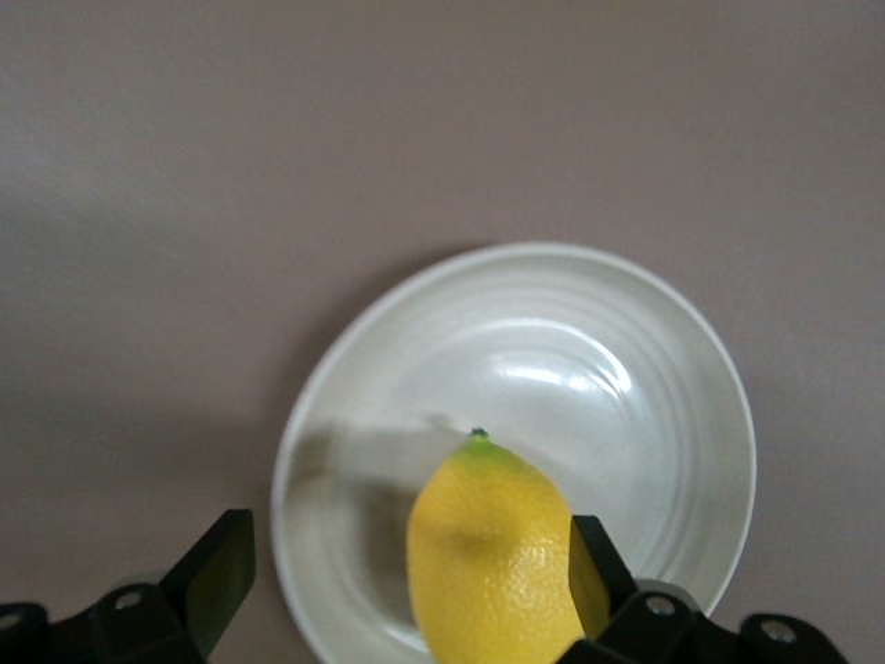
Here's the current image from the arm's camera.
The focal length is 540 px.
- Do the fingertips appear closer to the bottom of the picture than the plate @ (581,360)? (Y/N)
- Y
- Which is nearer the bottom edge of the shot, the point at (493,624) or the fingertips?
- the point at (493,624)
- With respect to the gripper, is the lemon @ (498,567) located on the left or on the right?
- right
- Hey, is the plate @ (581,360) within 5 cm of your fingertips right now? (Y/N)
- N
